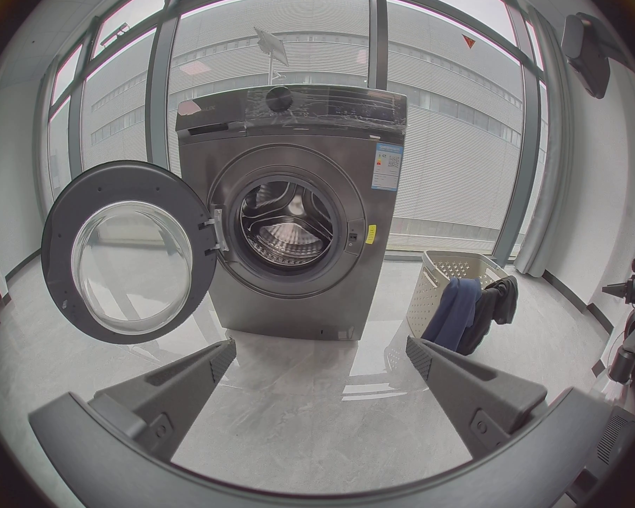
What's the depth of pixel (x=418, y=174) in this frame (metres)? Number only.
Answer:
1.12
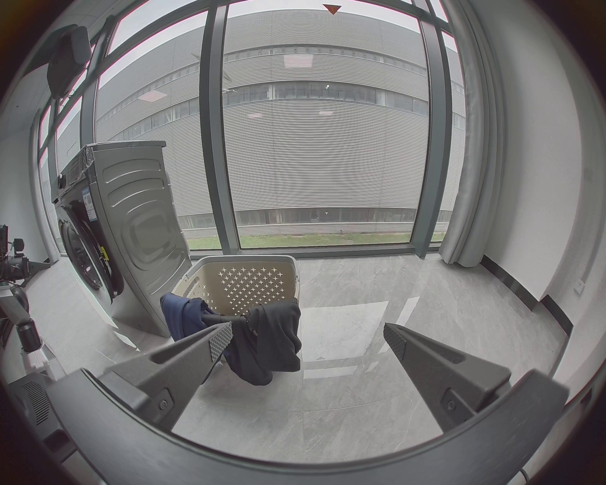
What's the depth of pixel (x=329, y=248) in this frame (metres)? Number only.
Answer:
1.25
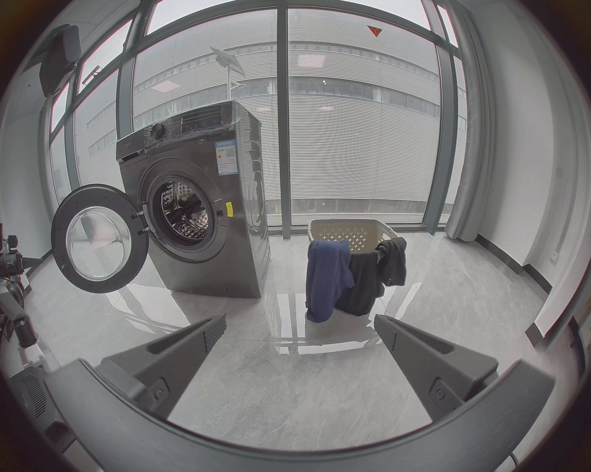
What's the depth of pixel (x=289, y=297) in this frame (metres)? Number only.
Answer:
0.80
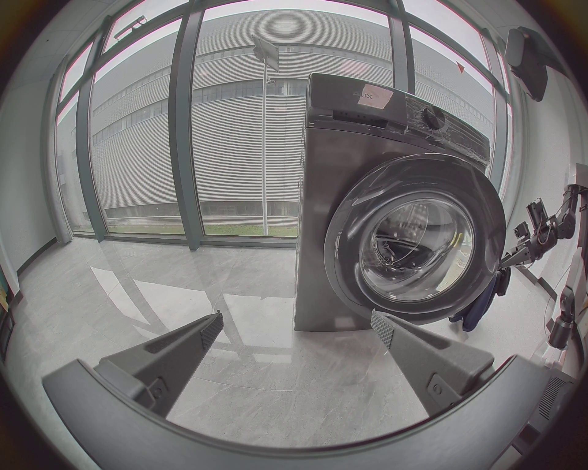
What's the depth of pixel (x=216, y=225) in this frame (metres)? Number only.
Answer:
1.22
